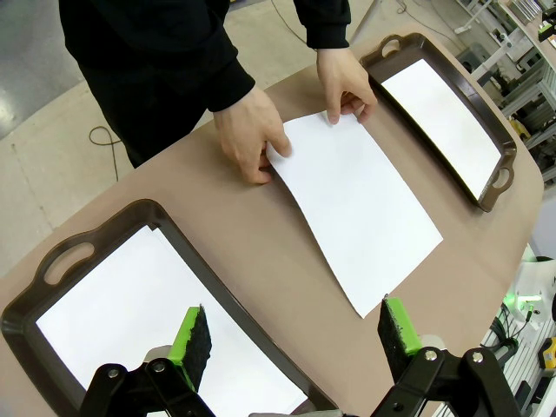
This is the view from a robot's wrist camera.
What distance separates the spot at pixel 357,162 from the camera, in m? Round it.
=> The spot at pixel 357,162 sits about 0.49 meters away.
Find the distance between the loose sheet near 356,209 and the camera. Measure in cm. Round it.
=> It's 47 centimeters away.
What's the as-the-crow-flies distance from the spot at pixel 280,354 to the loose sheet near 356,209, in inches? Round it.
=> ~9 inches
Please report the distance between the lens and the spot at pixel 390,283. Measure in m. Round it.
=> Estimated at 0.45 meters.
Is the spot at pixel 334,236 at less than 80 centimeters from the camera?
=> Yes
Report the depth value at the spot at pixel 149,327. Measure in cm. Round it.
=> 35 centimeters, roughly.
